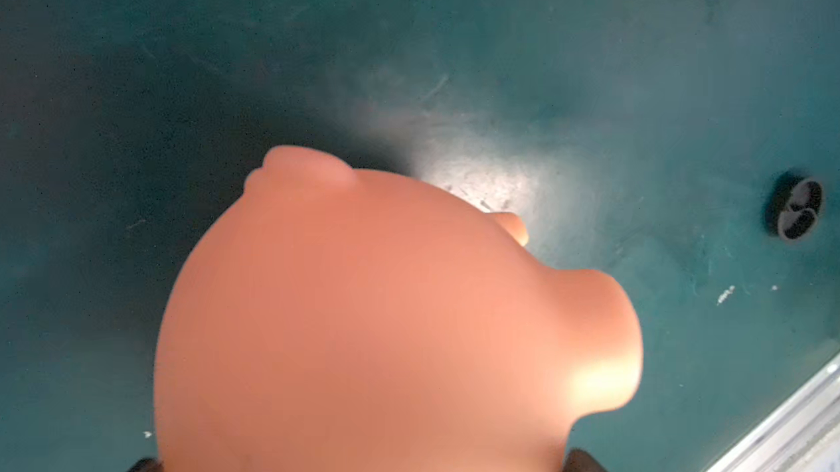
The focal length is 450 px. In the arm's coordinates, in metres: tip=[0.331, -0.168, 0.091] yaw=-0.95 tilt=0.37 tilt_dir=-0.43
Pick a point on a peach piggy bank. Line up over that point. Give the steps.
Peach piggy bank: at (383, 365)
Spot straight below the gripper: (362, 448)
Error right in the picture ~ 0.001 m
Error up in the picture ~ 0.024 m
Picture right, in the arm's axes = (cos(yaw), sin(yaw)) = (cos(-0.95), sin(-0.95)) = (0.582, -0.813)
Picture up, in the arm's axes = (-sin(yaw), cos(yaw)) = (0.813, 0.582)
Move = error right * picture right + error up * picture up = 0.001 * (0.582, -0.813) + 0.024 * (0.813, 0.582) = (0.020, 0.013) m
New position = tip + move = (0.331, -0.168) + (0.020, 0.013) = (0.351, -0.155) m
Length of the move = sqrt(0.020**2 + 0.013**2) = 0.024 m
Lined up before moving (within 0.02 m)? 0.024 >= 0.02, so no
